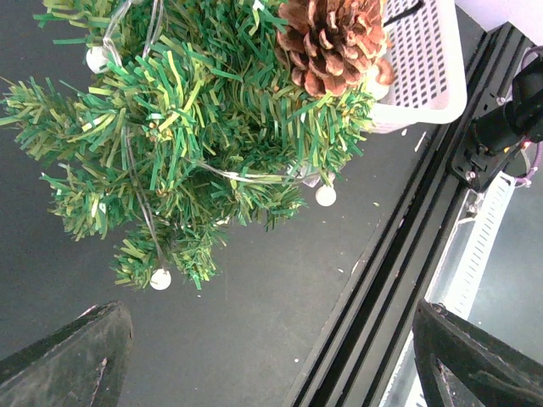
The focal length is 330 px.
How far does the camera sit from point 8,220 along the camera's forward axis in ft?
1.032

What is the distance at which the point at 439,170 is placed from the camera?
0.495 m

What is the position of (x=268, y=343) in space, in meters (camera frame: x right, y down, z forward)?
(-0.005, 0.148, 0.357)

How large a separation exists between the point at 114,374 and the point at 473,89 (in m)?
0.677

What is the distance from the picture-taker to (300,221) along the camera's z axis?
40.6 cm

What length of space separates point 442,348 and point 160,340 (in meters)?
0.306

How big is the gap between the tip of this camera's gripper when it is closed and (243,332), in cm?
27.7

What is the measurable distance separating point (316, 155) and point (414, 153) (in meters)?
0.404

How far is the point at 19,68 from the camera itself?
13.98 inches

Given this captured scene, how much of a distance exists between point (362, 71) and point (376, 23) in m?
0.019

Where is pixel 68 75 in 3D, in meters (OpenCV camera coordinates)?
(-0.228, -0.146, 0.369)

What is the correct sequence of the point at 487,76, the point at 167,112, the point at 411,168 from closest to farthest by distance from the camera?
the point at 167,112, the point at 411,168, the point at 487,76

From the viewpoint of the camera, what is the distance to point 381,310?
1.347 feet

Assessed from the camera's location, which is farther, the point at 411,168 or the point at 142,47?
the point at 411,168

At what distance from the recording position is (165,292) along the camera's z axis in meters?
0.340

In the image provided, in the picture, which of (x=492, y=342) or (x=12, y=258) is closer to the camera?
(x=492, y=342)

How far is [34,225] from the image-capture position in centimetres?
32.0

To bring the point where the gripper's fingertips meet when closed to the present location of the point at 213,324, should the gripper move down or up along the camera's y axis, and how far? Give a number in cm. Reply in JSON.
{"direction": "down", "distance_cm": 9.0}

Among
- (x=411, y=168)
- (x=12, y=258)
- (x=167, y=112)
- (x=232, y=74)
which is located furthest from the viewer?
(x=411, y=168)

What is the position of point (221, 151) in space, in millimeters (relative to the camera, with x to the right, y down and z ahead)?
(-28, -30, 186)

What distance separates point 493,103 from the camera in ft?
1.851

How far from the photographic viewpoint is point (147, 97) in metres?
0.135

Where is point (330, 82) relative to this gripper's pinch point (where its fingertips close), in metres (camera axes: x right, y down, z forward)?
(0.023, -0.082, 0.038)

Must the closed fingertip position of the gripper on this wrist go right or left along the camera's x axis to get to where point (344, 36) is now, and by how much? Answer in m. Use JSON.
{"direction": "right", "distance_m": 0.024}

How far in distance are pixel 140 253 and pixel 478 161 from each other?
510 millimetres

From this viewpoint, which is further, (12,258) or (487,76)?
(487,76)

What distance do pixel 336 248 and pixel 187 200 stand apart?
10.85 inches
